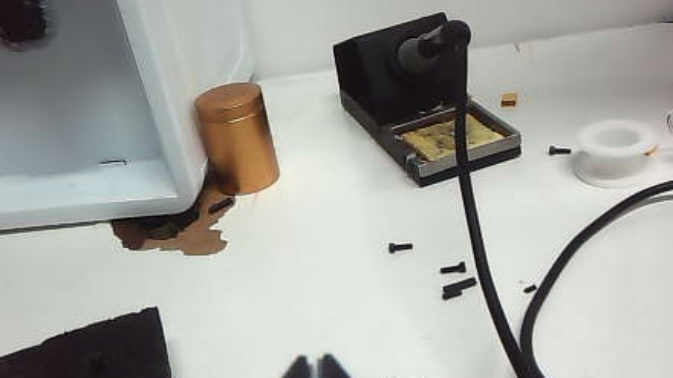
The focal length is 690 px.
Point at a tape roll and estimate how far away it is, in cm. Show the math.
Pixel: (611, 158)
Opposite edges: (575, 153), (647, 153)
Apparent size = 647 − 575 = 72 px
Actual size ≈ 4.0 cm
Depth = focal length × actual size / apparent size = 690 × 4.0 / 72 = 38.3 cm
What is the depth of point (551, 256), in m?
0.36
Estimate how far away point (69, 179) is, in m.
0.50
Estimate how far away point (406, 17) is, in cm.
62.5
